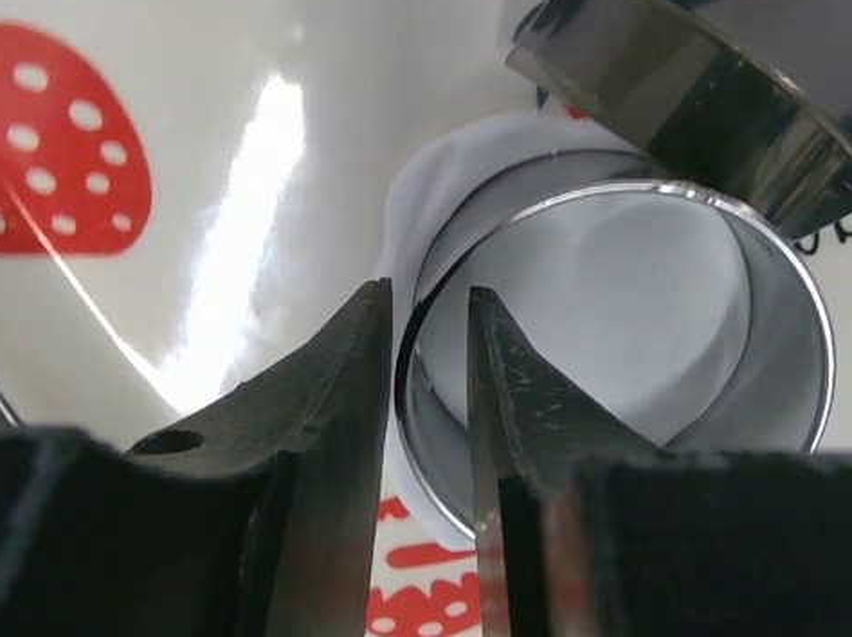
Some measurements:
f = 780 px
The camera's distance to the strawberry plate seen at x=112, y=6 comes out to 150 mm.
